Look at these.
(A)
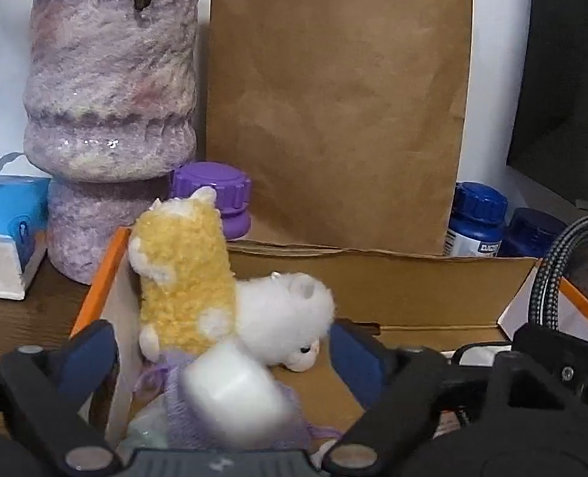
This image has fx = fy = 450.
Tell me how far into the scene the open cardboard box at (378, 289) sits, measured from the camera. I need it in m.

0.320

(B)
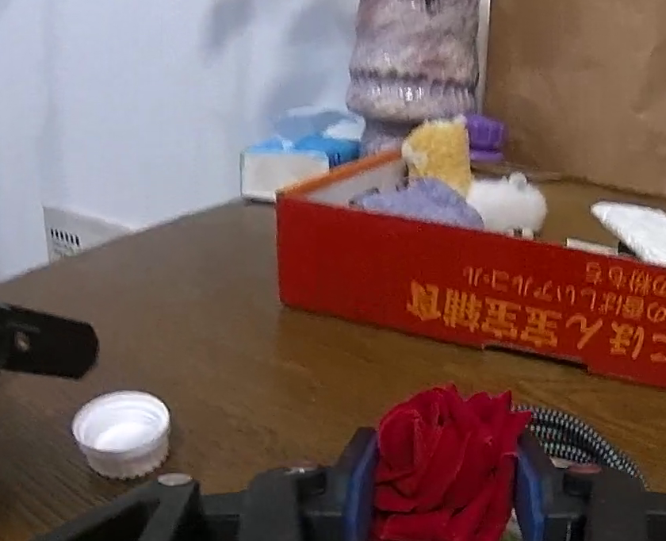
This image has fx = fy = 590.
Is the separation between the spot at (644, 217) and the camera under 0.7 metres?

yes

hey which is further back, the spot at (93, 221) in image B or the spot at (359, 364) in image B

spot at (93, 221) in image B

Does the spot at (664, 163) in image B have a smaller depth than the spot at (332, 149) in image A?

no

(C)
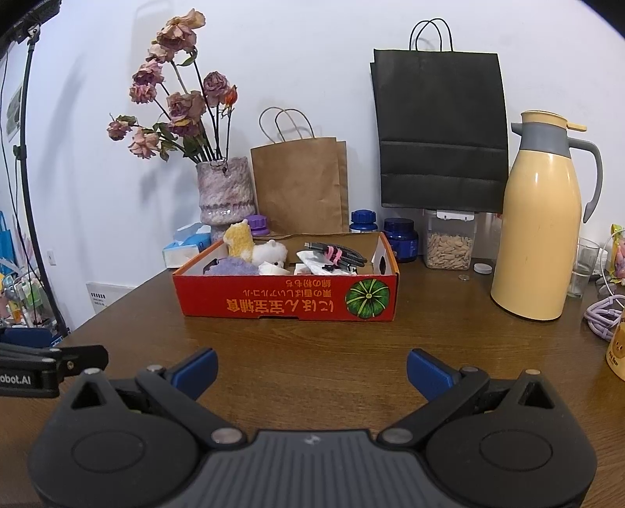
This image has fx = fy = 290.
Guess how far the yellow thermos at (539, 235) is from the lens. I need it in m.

0.307

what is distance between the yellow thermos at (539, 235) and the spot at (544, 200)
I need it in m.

0.049

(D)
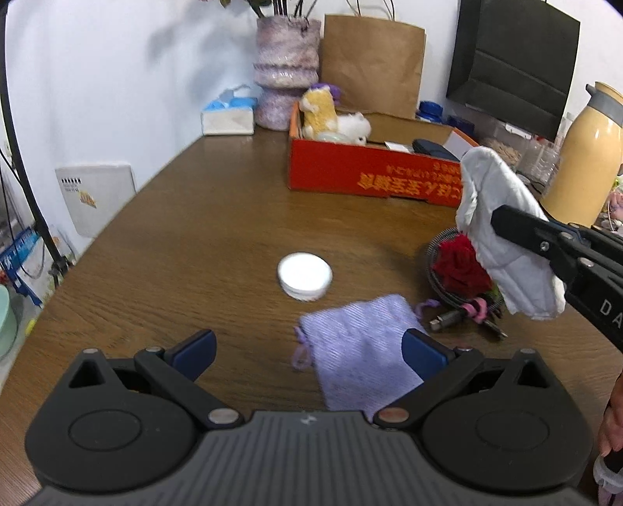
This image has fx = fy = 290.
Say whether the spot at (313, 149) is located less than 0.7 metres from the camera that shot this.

yes

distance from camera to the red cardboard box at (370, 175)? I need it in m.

0.342

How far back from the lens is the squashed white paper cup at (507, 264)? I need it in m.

0.151

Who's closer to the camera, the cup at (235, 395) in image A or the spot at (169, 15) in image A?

cup at (235, 395) in image A

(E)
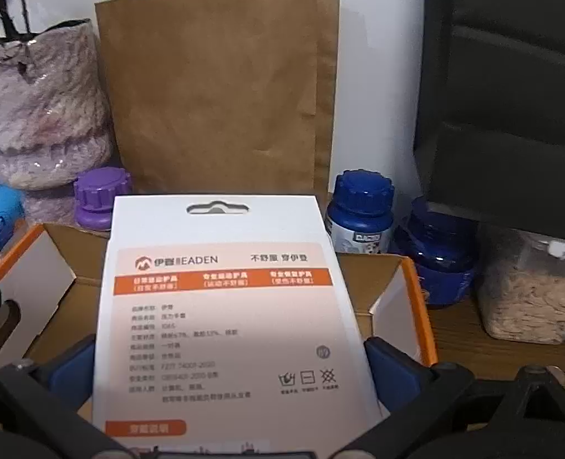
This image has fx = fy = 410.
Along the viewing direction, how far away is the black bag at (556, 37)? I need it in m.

0.197

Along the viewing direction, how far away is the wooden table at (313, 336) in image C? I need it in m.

0.364

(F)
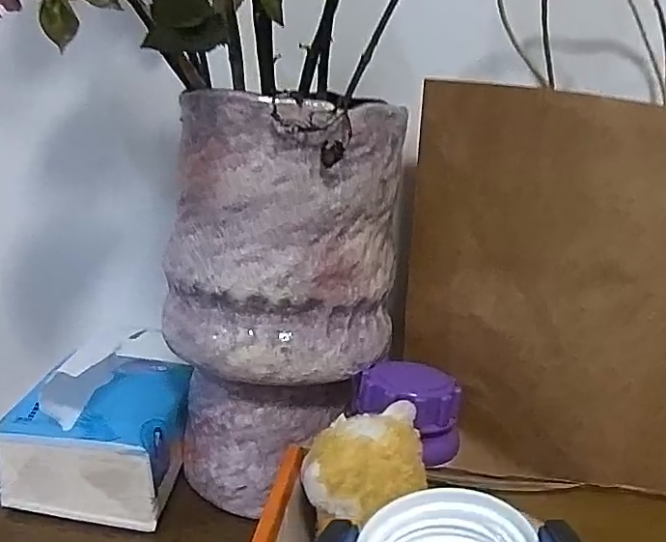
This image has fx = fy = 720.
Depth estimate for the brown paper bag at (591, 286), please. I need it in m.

0.364

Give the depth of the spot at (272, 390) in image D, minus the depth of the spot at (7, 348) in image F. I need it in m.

-0.396

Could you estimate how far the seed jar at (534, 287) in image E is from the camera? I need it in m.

0.298

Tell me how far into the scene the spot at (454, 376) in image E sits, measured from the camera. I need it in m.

0.086

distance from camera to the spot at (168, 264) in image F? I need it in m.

0.387

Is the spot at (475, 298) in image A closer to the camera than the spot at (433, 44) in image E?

no

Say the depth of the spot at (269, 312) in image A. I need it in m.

0.255

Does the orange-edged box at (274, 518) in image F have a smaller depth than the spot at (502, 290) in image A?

yes

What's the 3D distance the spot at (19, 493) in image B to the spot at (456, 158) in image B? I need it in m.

0.391

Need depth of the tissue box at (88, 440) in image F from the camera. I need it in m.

0.369

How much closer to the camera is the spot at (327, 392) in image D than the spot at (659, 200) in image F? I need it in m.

0.175

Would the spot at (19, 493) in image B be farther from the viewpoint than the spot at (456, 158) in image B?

no

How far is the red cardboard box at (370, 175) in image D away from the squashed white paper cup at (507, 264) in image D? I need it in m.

0.224

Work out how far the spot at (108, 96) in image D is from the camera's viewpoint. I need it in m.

0.584

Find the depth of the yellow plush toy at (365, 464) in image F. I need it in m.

0.300

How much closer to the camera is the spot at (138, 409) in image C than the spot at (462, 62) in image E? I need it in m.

0.150

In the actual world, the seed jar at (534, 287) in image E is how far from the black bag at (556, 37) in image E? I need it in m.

0.199

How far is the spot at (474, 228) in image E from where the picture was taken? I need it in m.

0.343

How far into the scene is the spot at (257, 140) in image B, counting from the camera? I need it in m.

0.813

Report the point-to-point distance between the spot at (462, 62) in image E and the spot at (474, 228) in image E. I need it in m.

0.169

